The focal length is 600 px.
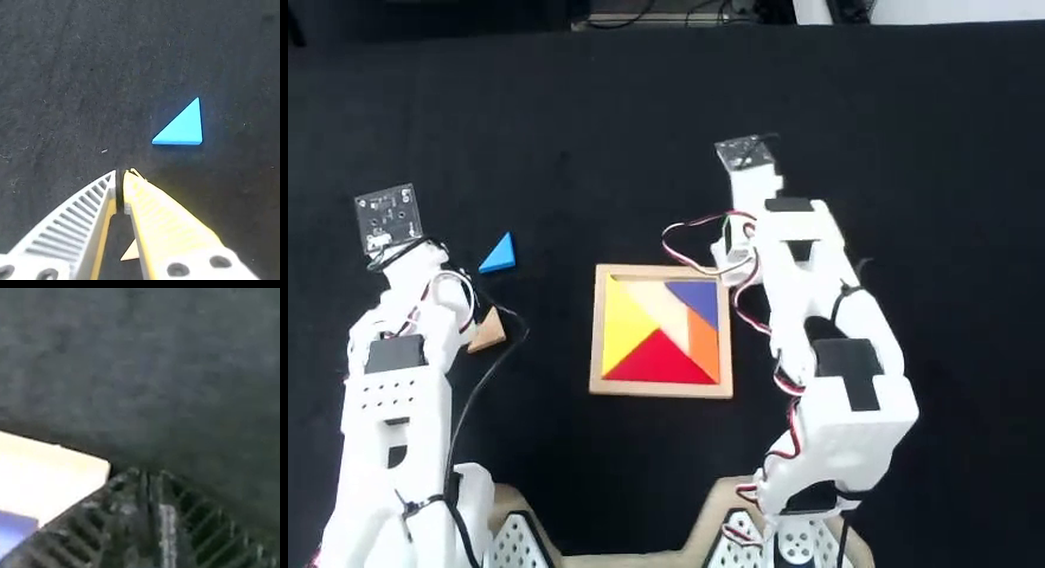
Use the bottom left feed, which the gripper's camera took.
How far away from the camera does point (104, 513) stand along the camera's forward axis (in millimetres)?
113

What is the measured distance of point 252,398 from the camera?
0.378ft

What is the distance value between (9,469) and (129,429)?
0.02 meters

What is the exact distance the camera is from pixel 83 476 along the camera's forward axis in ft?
0.39

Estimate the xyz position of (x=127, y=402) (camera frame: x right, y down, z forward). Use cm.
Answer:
(-0.2, -0.5, 11.7)

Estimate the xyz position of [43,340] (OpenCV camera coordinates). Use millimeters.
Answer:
(-18, -16, 115)

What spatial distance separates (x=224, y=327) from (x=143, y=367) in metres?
0.02

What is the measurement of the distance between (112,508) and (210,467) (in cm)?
2.1

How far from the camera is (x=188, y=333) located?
11.2cm

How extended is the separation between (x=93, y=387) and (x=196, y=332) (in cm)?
2.2

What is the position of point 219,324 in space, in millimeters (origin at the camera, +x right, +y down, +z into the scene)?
(15, -19, 111)

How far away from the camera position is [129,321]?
0.369ft

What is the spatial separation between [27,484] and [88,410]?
0.062ft

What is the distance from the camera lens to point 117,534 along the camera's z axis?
11.3 centimetres

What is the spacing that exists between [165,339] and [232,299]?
1.4 cm

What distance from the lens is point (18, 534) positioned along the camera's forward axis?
119 millimetres

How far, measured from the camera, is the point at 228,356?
0.11m

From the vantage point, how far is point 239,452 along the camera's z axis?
11.9 centimetres
